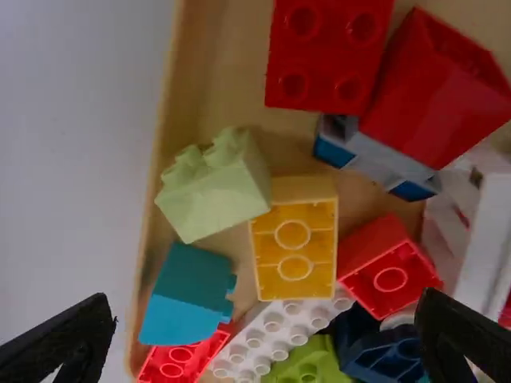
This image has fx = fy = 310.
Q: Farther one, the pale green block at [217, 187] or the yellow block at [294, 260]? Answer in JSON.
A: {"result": "yellow block"}
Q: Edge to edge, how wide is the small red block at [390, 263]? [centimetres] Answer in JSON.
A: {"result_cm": 3.2}
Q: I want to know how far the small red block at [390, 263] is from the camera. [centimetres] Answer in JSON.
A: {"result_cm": 12.1}
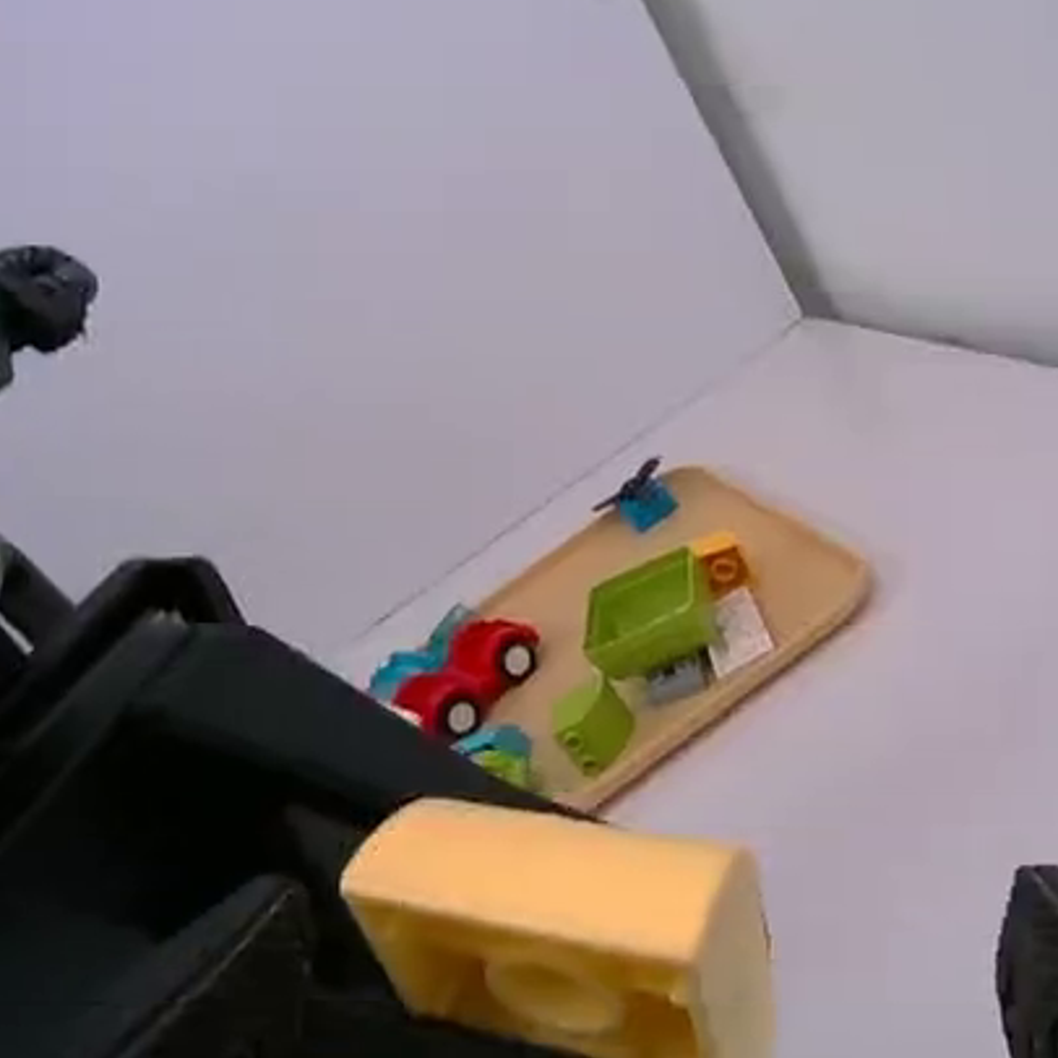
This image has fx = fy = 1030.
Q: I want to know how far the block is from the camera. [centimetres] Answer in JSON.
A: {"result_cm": 8.6}
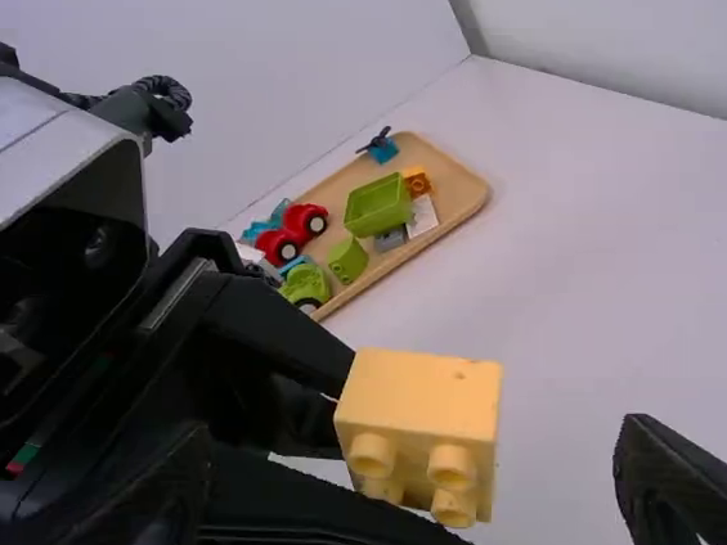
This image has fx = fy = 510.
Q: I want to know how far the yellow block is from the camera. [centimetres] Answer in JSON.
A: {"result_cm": 10.3}
